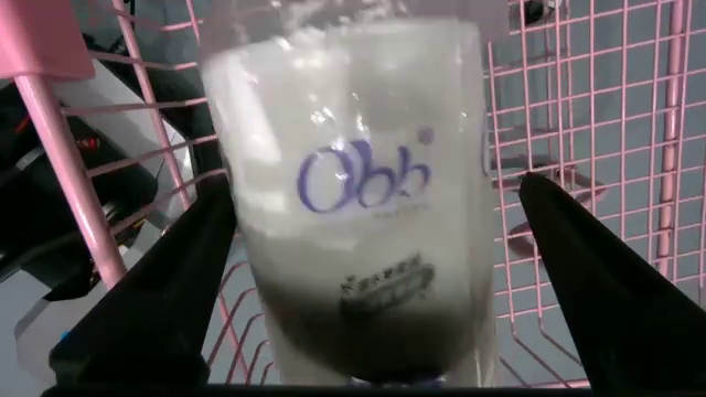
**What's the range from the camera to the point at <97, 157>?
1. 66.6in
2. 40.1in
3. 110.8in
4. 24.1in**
4.

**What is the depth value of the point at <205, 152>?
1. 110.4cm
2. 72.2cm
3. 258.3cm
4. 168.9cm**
2.

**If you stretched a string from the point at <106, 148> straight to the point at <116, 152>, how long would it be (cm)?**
1.7cm

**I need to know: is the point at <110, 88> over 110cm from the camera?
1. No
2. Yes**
1.

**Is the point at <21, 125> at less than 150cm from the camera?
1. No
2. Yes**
2.

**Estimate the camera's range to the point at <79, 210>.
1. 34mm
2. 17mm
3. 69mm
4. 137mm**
4.

